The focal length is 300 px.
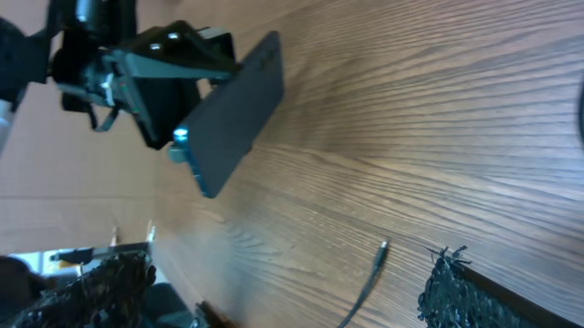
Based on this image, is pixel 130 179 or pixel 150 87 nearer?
pixel 150 87

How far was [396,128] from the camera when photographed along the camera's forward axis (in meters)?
0.320

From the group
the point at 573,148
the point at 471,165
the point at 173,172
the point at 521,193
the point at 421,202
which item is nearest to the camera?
the point at 573,148

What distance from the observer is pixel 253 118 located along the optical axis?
0.270 meters

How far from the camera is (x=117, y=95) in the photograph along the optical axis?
264mm

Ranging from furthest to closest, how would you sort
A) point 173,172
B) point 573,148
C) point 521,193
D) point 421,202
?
point 173,172 > point 421,202 > point 521,193 > point 573,148

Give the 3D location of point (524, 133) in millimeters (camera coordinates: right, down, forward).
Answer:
(189, -24, 236)

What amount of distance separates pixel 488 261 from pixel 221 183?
0.773 feet

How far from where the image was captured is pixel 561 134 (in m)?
0.219

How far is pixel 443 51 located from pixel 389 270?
0.231 metres

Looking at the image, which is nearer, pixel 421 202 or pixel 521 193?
pixel 521 193

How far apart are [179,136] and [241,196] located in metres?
0.365

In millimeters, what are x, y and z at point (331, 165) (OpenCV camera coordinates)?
(55, 3, 387)

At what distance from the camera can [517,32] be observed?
0.796 ft

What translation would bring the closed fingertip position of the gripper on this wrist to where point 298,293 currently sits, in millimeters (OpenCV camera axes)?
(14, 152, 326)

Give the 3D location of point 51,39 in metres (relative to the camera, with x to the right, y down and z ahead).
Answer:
(-0.207, -0.107, 0.255)

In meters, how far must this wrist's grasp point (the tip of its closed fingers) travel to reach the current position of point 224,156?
0.159

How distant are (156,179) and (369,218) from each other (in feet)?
2.509

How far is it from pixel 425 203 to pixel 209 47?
24.6 cm

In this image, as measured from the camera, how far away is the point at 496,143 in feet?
0.819

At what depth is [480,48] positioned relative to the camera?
0.860 feet

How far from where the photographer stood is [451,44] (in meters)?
0.281

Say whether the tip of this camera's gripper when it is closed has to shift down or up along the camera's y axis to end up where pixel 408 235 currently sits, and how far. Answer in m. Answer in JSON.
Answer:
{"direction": "down", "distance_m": 0.040}

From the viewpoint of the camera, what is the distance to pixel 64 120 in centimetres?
73.4

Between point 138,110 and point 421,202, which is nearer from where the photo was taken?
point 138,110

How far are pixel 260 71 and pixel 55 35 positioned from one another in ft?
0.604

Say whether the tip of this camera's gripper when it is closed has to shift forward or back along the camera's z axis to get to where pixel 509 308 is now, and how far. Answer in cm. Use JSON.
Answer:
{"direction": "back", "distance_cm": 3.1}
